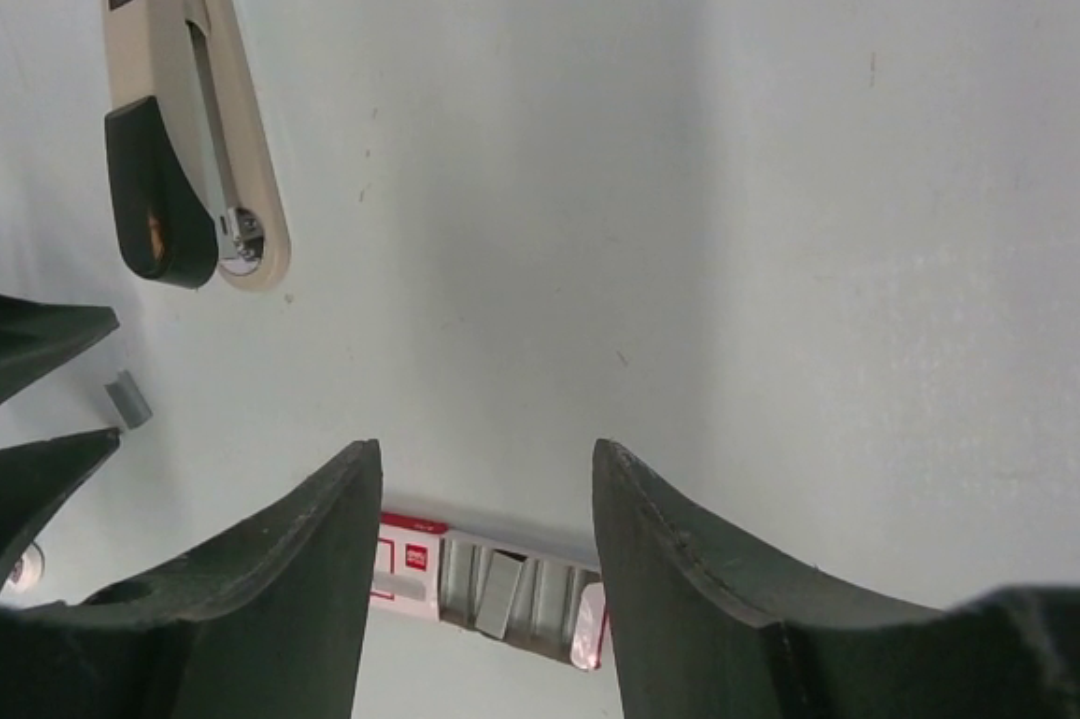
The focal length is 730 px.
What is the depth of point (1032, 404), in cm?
21.3
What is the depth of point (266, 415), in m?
0.329
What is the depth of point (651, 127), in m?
0.241
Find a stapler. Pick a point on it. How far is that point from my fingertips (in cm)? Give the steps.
Where the fingertips would meet: at (484, 454), depth ≈ 14.9 cm
Stapler: at (197, 206), depth ≈ 26.9 cm
Ahead = object depth - fingertip depth = 26.9 - 14.9 = 12.0 cm
Right of the fingertips ≈ -10.7 cm
Down from the fingertips ≈ -7.8 cm
Distance = √(ahead² + right² + down²) = √(12.0² + (-10.7)² + (-7.8)²) = 17.9 cm
